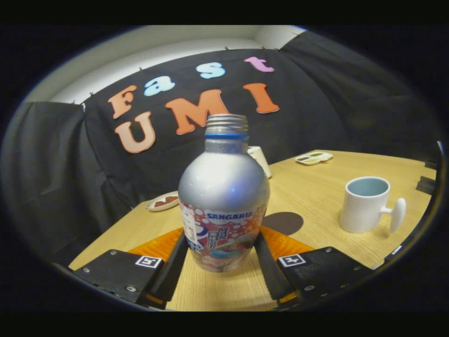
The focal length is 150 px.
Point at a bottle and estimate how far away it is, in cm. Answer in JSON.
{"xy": [223, 183], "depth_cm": 8.1}
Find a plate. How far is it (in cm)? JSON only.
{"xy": [155, 208], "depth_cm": 55.7}
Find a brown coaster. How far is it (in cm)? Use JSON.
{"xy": [284, 221], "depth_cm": 24.4}
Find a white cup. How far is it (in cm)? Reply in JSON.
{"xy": [255, 151], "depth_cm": 52.2}
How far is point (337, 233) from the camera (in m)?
0.15
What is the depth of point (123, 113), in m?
0.71
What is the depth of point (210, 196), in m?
0.08
